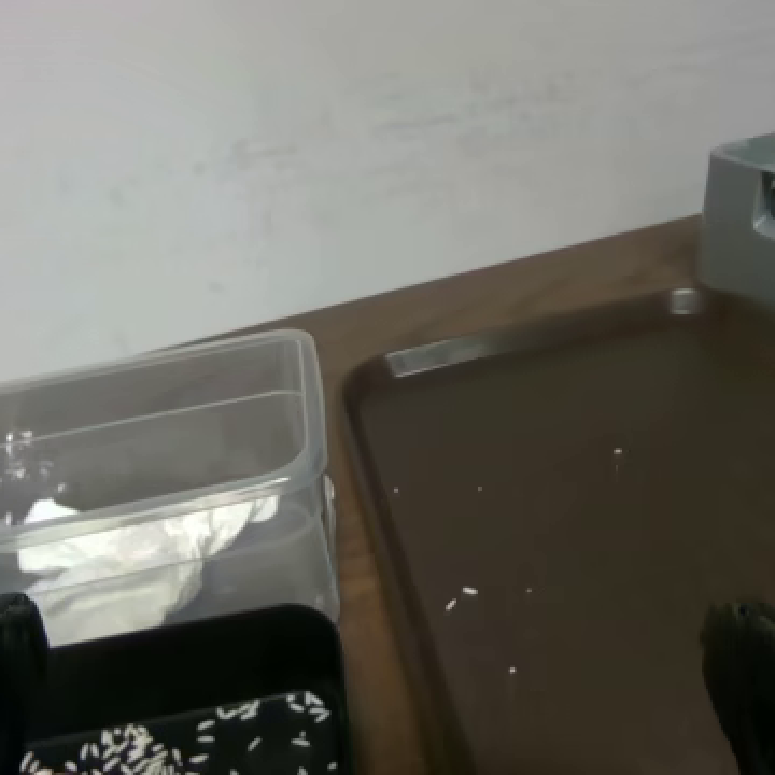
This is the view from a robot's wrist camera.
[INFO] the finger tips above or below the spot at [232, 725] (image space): Above.
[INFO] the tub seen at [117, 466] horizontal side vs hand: Left.
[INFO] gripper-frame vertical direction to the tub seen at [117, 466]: Down.
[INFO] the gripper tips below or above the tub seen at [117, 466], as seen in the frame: Below.
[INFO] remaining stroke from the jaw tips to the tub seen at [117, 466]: 0.254 meters.
